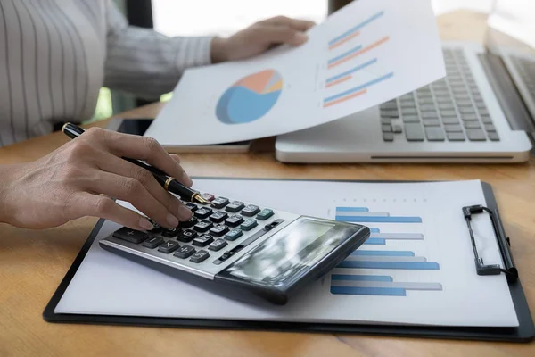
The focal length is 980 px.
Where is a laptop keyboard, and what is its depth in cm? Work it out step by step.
Position in the image: (440, 109)
Edges: (381, 126), (481, 97)
Span in pixels = √((481 - 381)² + (126 - 97)²) = 104 px
True span ≈ 9.1 cm
Depth = focal length × true span / span in pixels = 980 × 9.1 / 104 = 85.8 cm
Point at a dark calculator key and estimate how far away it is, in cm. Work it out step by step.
Position in the image: (130, 235)
Edges: (113, 233), (147, 237)
Span in pixels = √((147 - 113)² + (237 - 233)²) = 34 px
True span ≈ 2.3 cm
Depth = focal length × true span / span in pixels = 980 × 2.3 / 34 = 66.3 cm
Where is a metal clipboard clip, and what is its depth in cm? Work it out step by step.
Position in the image: (500, 244)
Edges: (475, 205), (508, 281)
Span in pixels = √((508 - 475)² + (281 - 205)²) = 83 px
True span ≈ 5.3 cm
Depth = focal length × true span / span in pixels = 980 × 5.3 / 83 = 62.6 cm
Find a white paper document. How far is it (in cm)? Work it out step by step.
Position in the image: (348, 294)
Edges: (66, 290), (497, 251)
Span in pixels = √((497 - 66)² + (290 - 251)²) = 433 px
True span ≈ 27.4 cm
Depth = focal length × true span / span in pixels = 980 × 27.4 / 433 = 62.0 cm
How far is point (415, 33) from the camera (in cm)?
83.6
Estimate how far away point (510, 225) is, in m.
0.688
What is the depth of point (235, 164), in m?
0.808
